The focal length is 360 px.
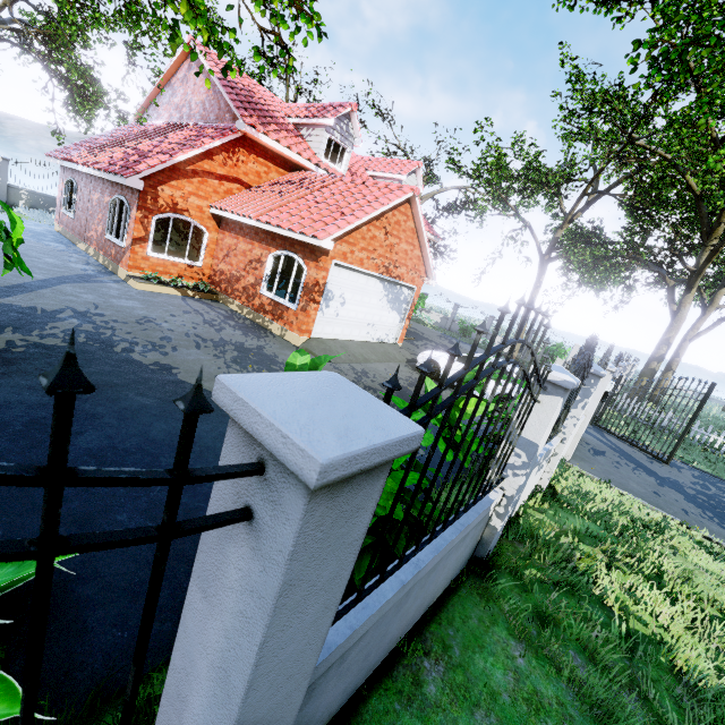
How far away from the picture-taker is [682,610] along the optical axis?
3.96m

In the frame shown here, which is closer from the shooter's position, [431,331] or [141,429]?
[141,429]

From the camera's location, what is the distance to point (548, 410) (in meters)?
3.50

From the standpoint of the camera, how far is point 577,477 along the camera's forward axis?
773cm

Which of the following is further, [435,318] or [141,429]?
[435,318]

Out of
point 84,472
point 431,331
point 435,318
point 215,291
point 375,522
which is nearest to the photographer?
point 84,472

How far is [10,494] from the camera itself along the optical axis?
11.0 ft

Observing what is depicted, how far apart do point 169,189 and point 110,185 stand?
294 centimetres

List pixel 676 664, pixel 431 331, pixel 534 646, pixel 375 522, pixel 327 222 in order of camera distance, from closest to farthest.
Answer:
pixel 375 522
pixel 534 646
pixel 676 664
pixel 327 222
pixel 431 331

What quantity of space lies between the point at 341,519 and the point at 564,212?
29285 mm

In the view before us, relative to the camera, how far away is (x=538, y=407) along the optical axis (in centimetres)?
356

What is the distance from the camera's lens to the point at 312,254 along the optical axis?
11.0 m

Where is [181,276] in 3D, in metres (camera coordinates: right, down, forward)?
(-6.92, -3.28, 13.88)

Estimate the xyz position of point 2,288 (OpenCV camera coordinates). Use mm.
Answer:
(-8217, -1695, 8281)

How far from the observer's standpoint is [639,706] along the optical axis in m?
2.87

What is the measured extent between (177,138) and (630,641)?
17926mm

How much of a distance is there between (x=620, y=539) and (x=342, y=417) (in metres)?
6.57

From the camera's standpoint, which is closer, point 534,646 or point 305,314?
point 534,646

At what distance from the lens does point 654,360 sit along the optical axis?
1884cm

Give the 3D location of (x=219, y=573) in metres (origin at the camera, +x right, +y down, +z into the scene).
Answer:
(-0.41, 0.61, 1.04)

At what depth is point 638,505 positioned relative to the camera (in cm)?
758

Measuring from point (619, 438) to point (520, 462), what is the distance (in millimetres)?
12591

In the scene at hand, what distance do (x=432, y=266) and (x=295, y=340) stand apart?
6.83 m
